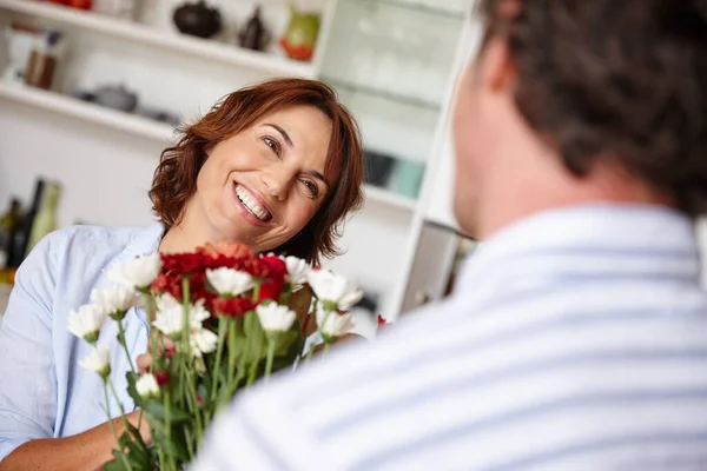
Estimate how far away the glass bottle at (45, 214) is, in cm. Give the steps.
Edge pixels: (46, 180), (26, 256)
Physical span ≈ 30.9 cm
Apparent span = √((46 - 26)² + (256 - 180)²) = 79 px
Focal length ≈ 950 px
Depth = focal length × physical span / apparent span = 950 × 30.9 / 79 = 371.6 cm
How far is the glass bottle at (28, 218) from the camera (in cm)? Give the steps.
Edge pixels: (37, 178), (13, 267)
Physical span ≈ 35.9 cm
Apparent span = √((37 - 13)² + (267 - 178)²) = 92 px
Depth = focal length × physical span / apparent span = 950 × 35.9 / 92 = 370.7 cm
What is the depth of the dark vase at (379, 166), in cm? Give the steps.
Edge pixels: (379, 152), (379, 187)
Physical span ≈ 12.4 cm
Apparent span = 187 - 152 = 35 px
Depth = focal length × physical span / apparent span = 950 × 12.4 / 35 = 336.6 cm
